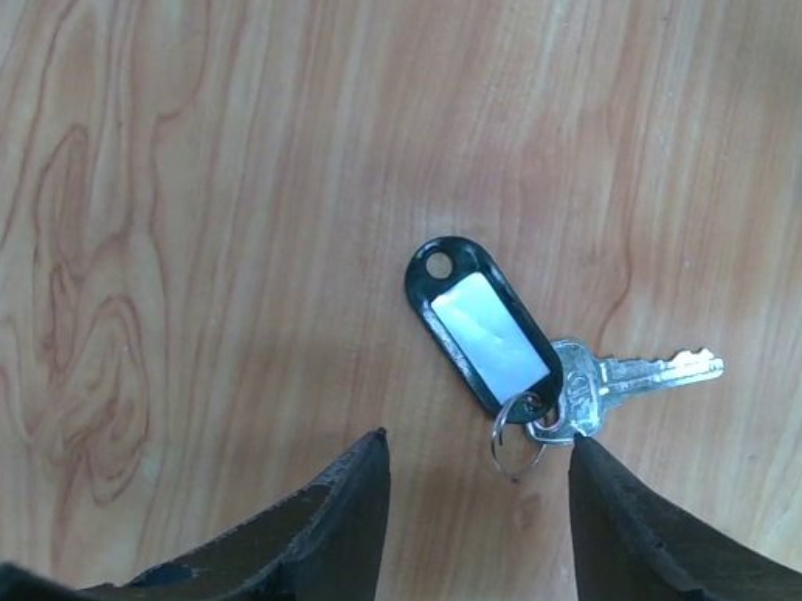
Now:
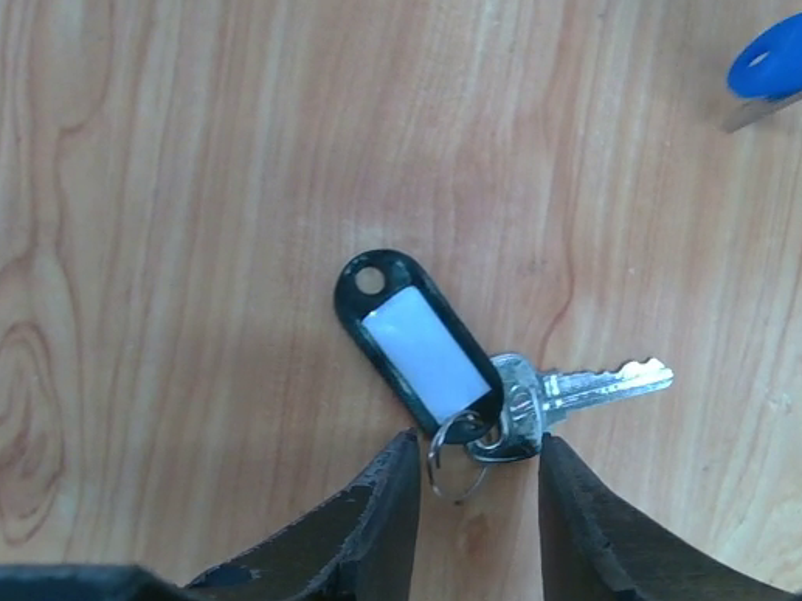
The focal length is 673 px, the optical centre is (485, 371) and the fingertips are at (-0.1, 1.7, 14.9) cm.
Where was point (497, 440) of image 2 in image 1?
[554, 422]
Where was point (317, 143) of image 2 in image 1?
[393, 134]
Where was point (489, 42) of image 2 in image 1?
[557, 43]
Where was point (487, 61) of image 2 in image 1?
[555, 61]
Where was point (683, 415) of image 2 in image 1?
[732, 405]
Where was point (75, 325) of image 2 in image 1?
[163, 299]
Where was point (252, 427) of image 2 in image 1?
[323, 402]
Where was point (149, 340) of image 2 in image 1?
[231, 316]
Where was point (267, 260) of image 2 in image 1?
[343, 243]
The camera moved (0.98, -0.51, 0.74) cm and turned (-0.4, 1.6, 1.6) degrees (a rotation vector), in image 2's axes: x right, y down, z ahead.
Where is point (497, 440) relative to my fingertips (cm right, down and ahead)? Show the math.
Same point in image 1: (554, 422)
Lens distortion: small
With the camera's turn undone = (554, 422) rotated by (0.4, -1.6, -1.6) degrees = (536, 415)
Disparity in x = 536 - 497 = 39 px
Pixels from centre = 536 - 485 = 51 px
Depth = (focal length × move right - pixels from centre × move ahead) / disparity = (673 × 0.98 - 51 × 0.74) / 39 = (659.54 - 37.74) / 39 = 621.8 / 39 = 15.9 cm
Right of the camera = (x - centre x) × depth / focal length = (497 - 485) × 15.9 / 673 = 0.3 cm
Down from the camera = (y - centre y) × depth / focal length = (440 - 371) × 15.9 / 673 = 1.6 cm
Offset = (right, down, depth) - fingertips = (0.3, 1.6, 15.9) - (-0.1, 1.7, 14.9) = (0.4, -0.1, 1.0) cm
Is that point where the fingertips would close? maybe
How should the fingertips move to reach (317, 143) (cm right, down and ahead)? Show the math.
Same point in image 1: (393, 134)
Lens distortion: small
With the camera's turn undone = (393, 134) rotated by (0.4, -1.6, -1.6) degrees = (367, 131)
Disparity in x = 367 - 317 = 50 px
Pixels from centre = 367 - 485 = -118 px
Depth = (focal length × move right - pixels from centre × move ahead) / disparity = (673 × 0.98 - (-118) × 0.74) / 50 = (659.54 - (-87.32)) / 50 = 746.86 / 50 = 14.9 cm
Right of the camera = (x - centre x) × depth / focal length = (317 - 485) × 14.9 / 673 = -3.7 cm
Down from the camera = (y - centre y) × depth / focal length = (143 - 371) × 14.9 / 673 = -5.0 cm
Offset = (right, down, depth) - fingertips = (-3.7, -5.0, 14.9) - (-0.1, 1.7, 14.9) = (-3.6, -6.7, 0.0) cm
Is that point where the fingertips would close? no
